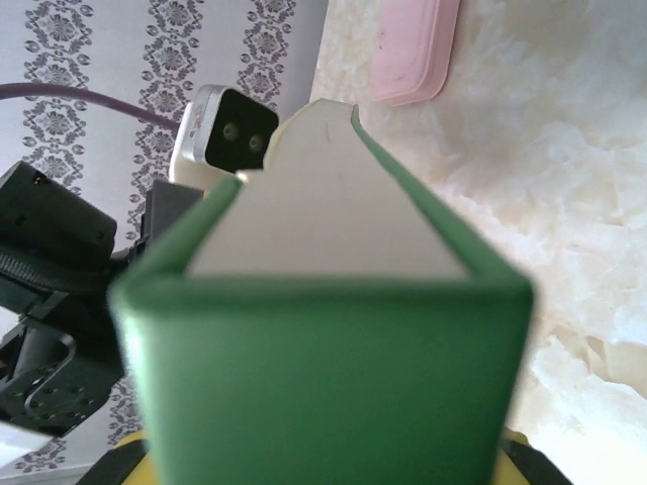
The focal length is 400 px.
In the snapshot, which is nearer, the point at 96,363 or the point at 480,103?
the point at 96,363

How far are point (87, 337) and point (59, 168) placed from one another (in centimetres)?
41.4

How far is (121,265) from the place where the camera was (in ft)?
0.778

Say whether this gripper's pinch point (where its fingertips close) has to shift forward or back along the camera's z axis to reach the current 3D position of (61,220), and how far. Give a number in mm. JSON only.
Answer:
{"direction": "forward", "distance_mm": 117}

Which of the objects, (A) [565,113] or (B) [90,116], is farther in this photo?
(B) [90,116]

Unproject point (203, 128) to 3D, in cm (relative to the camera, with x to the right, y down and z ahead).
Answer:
(-6.1, -6.0, 20.0)

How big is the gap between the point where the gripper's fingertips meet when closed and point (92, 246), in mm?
187

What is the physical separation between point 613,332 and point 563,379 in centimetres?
4.1

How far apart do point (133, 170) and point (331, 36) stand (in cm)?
34.7

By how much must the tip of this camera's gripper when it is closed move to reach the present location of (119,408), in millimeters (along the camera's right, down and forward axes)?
(-339, 233, 560)

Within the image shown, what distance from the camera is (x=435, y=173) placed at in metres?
0.351

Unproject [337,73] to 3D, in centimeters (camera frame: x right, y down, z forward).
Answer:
(1.8, -23.5, 53.7)

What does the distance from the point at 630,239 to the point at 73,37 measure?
63.5 cm

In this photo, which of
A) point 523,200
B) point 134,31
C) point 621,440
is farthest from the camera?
point 134,31

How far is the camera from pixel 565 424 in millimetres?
233

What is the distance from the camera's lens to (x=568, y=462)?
9.00 inches

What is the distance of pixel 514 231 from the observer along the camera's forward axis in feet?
0.903

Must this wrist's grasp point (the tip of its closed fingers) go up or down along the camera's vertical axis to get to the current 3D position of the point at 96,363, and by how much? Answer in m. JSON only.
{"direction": "down", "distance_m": 0.035}

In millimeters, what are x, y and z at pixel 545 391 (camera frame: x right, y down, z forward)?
(138, 90, 246)

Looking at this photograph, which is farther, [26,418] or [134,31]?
[134,31]

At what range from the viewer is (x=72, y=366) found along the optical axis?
23.4cm

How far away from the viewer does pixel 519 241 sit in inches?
10.65

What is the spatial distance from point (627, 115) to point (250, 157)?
20.9cm

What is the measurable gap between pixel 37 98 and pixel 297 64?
36.8 centimetres

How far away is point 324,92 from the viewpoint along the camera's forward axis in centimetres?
56.8

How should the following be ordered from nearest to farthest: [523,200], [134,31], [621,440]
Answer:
[621,440] → [523,200] → [134,31]

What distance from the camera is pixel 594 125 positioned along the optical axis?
0.760ft
